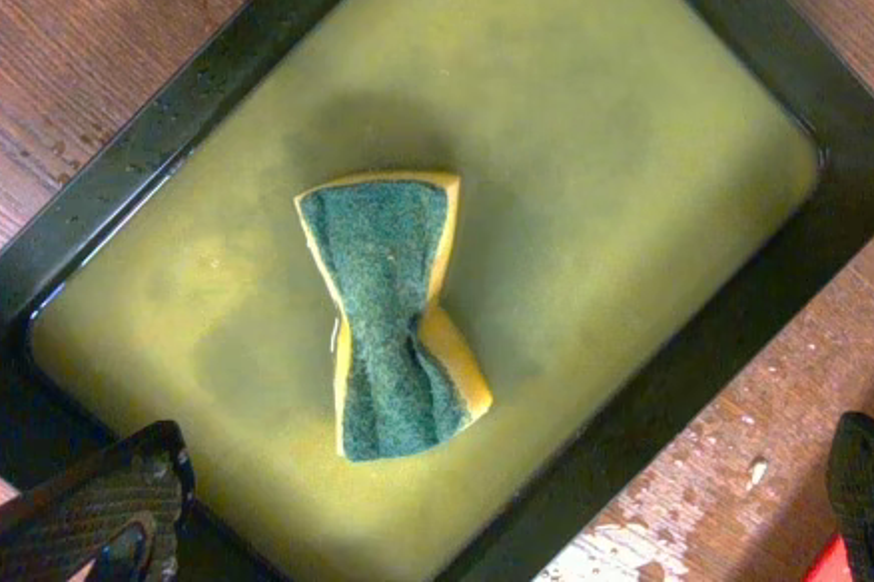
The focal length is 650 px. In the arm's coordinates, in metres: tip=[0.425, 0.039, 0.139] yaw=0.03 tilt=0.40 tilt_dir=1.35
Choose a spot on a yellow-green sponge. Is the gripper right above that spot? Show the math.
Yellow-green sponge: at (390, 313)
Spot straight below the gripper: (472, 291)
Error right in the image: about -0.028 m
Error up in the image: about -0.002 m
Image right, in the arm's axes = (cos(yaw), sin(yaw)) = (cos(0.03), sin(0.03)) = (1.000, 0.030)
Image up, in the arm's axes = (-sin(yaw), cos(yaw)) = (-0.030, 1.000)
Move = error right * image right + error up * image up = -0.028 * (1.000, 0.030) + (-0.002) * (-0.030, 1.000) = (-0.028, -0.003) m
Target = tip + move = (0.425, 0.039) + (-0.028, -0.003) = (0.397, 0.036) m
Length of the move = sqrt((-0.028)^2 + (-0.003)^2) = 0.028 m
Lined up (within 0.02 m)? 0.028 >= 0.02, so no
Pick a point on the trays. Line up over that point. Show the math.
Trays: at (677, 375)
Spot straight below the gripper: (472, 291)
Error right in the image: about 0.071 m
Error up in the image: about -0.027 m
Image right, in the arm's axes = (cos(yaw), sin(yaw)) = (cos(0.03), sin(0.03)) = (1.000, 0.030)
Image up, in the arm's axes = (-sin(yaw), cos(yaw)) = (-0.030, 1.000)
Move = error right * image right + error up * image up = 0.071 * (1.000, 0.030) + (-0.027) * (-0.030, 1.000) = (0.072, -0.025) m
Target = tip + move = (0.425, 0.039) + (0.072, -0.025) = (0.497, 0.014) m
Length of the move = sqrt(0.072^2 + (-0.025)^2) = 0.076 m
Lined up to begin with (within 0.02 m)? 0.076 >= 0.02, so no
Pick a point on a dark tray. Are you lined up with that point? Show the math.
Dark tray: at (833, 124)
Spot straight below the gripper: (472, 291)
Error right in the image: about 0.129 m
Error up in the image: about 0.062 m
Image right, in the arm's axes = (cos(yaw), sin(yaw)) = (cos(0.03), sin(0.03)) = (1.000, 0.030)
Image up, in the arm's axes = (-sin(yaw), cos(yaw)) = (-0.030, 1.000)
Move = error right * image right + error up * image up = 0.129 * (1.000, 0.030) + 0.062 * (-0.030, 1.000) = (0.127, 0.066) m
Target = tip + move = (0.425, 0.039) + (0.127, 0.066) = (0.552, 0.105) m
Length of the move = sqrt(0.127^2 + 0.066^2) = 0.143 m
Lined up (within 0.02 m)? 0.143 >= 0.02, so no
